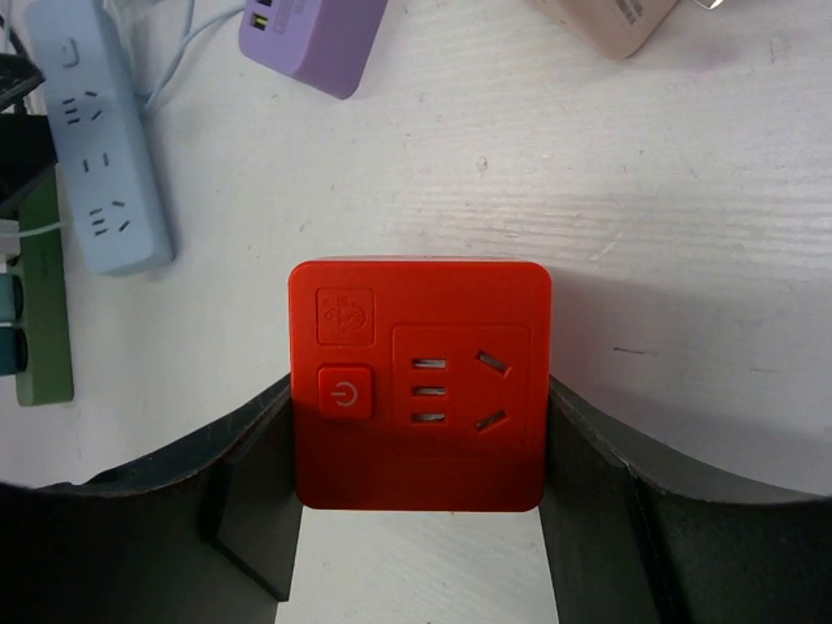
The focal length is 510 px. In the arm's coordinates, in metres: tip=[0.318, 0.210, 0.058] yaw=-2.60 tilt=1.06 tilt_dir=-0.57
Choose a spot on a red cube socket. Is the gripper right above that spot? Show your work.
Red cube socket: at (420, 356)
Going straight down, the gripper lands at: (498, 372)
Error right in the image ≈ 0.023 m (measured parallel to the ground, though from here the point appears left of the landing spot)
Error up in the image ≈ 0.009 m
Image right, in the arm's axes = (cos(yaw), sin(yaw)) = (cos(-2.60), sin(-2.60)) = (-0.857, -0.516)
Image up, in the arm's axes = (-sin(yaw), cos(yaw)) = (0.516, -0.857)
Move = error right · image right + error up · image up = 0.023 · (-0.857, -0.516) + 0.009 · (0.516, -0.857) = (-0.015, -0.020) m
Target = tip + move = (0.318, 0.210) + (-0.015, -0.020) = (0.303, 0.190) m
Distance to move = √((-0.015)² + (-0.020)²) = 0.025 m
Lined up (within 0.02 m)? 0.025 ≥ 0.02, so no
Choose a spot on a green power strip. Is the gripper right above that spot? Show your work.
Green power strip: at (44, 384)
Going straight down, the gripper lands at: (498, 372)
Error right in the image ≈ -0.412 m
Error up in the image ≈ -0.029 m
Image right, in the arm's axes = (cos(yaw), sin(yaw)) = (cos(-2.60), sin(-2.60)) = (-0.857, -0.516)
Image up, in the arm's axes = (-sin(yaw), cos(yaw)) = (0.516, -0.857)
Move = error right · image right + error up · image up = -0.412 · (-0.857, -0.516) + (-0.029) · (0.516, -0.857) = (0.338, 0.237) m
Target = tip + move = (0.318, 0.210) + (0.338, 0.237) = (0.656, 0.447) m
Distance to move = √(0.338² + 0.237²) = 0.413 m
Lined up (within 0.02 m)? 0.413 ≥ 0.02, so no
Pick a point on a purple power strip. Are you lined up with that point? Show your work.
Purple power strip: at (316, 42)
Going straight down, the gripper lands at: (498, 372)
Error right in the image ≈ -0.058 m
Error up in the image ≈ 0.126 m
Image right, in the arm's axes = (cos(yaw), sin(yaw)) = (cos(-2.60), sin(-2.60)) = (-0.857, -0.516)
Image up, in the arm's axes = (-sin(yaw), cos(yaw)) = (0.516, -0.857)
Move = error right · image right + error up · image up = -0.058 · (-0.857, -0.516) + 0.126 · (0.516, -0.857) = (0.115, -0.078) m
Target = tip + move = (0.318, 0.210) + (0.115, -0.078) = (0.433, 0.132) m
Distance to move = √(0.115² + (-0.078)²) = 0.139 m
Lined up (within 0.02 m)? 0.139 ≥ 0.02, so no
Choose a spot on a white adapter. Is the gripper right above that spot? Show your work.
White adapter: at (79, 55)
Going straight down, the gripper lands at: (498, 372)
Error right in the image ≈ -0.263 m
Error up in the image ≈ 0.184 m
Image right, in the arm's axes = (cos(yaw), sin(yaw)) = (cos(-2.60), sin(-2.60)) = (-0.857, -0.516)
Image up, in the arm's axes = (-sin(yaw), cos(yaw)) = (0.516, -0.857)
Move = error right · image right + error up · image up = -0.263 · (-0.857, -0.516) + 0.184 · (0.516, -0.857) = (0.320, -0.022) m
Target = tip + move = (0.318, 0.210) + (0.320, -0.022) = (0.638, 0.188) m
Distance to move = √(0.320² + (-0.022)²) = 0.321 m
Lined up (within 0.02 m)? 0.321 ≥ 0.02, so no
